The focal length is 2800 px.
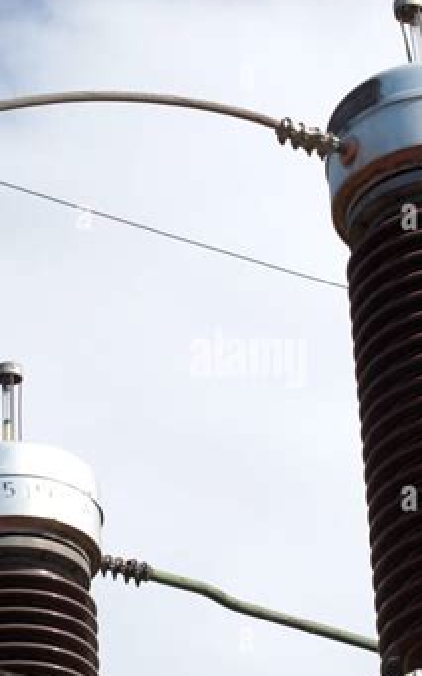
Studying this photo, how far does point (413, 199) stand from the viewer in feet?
44.5

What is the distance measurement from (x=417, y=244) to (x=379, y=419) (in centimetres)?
91

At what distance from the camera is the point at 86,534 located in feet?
54.3

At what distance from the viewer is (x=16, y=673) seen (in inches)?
617

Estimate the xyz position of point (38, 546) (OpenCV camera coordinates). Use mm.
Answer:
(-1005, 1213, 16301)

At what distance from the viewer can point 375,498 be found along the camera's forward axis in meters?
13.0

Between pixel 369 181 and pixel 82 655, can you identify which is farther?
pixel 82 655

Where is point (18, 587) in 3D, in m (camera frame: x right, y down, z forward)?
(-1.11, 1.44, 16.09)

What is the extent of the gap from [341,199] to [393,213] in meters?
0.35

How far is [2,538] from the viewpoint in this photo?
16290mm

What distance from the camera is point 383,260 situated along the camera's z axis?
1347cm

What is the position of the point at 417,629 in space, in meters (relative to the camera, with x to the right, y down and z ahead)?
(0.92, 1.30, 12.46)

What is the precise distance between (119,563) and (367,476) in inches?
160

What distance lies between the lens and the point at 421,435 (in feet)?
41.9

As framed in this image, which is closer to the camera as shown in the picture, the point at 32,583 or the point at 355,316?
the point at 355,316

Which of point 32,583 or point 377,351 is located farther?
point 32,583

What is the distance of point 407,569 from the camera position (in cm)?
1260

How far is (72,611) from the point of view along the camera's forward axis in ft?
53.4

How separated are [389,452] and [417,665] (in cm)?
104

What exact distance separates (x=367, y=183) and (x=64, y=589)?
12.4 ft

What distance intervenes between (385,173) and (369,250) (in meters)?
0.39
